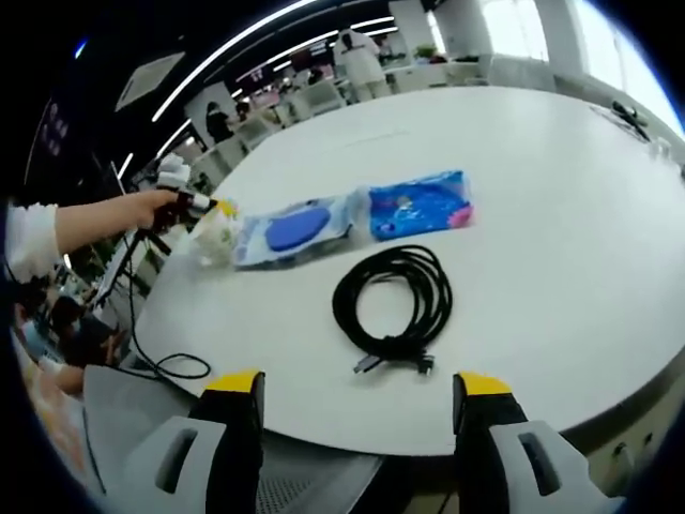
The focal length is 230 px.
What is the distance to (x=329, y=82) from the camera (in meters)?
1.938

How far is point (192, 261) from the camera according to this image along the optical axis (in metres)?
0.434

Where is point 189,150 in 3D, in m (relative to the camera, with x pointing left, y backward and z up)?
(3.428, -3.319, 2.461)

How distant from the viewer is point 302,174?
480mm

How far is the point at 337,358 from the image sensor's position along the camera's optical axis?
0.194 metres

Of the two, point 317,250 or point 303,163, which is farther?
point 303,163

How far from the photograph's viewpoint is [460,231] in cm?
23.3

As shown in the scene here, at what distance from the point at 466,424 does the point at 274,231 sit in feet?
1.117

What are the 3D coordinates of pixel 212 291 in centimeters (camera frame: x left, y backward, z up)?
(23.9, -32.7, -4.0)

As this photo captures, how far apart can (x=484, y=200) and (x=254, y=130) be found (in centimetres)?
289.9

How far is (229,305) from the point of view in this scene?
0.952 ft

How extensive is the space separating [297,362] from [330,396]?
0.165 ft

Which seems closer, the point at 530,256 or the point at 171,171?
the point at 530,256

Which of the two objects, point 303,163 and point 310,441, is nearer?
point 310,441

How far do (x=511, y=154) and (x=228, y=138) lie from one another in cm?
353.2

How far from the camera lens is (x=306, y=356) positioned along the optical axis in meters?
0.205

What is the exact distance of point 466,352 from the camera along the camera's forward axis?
158 mm

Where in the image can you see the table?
(557,214)
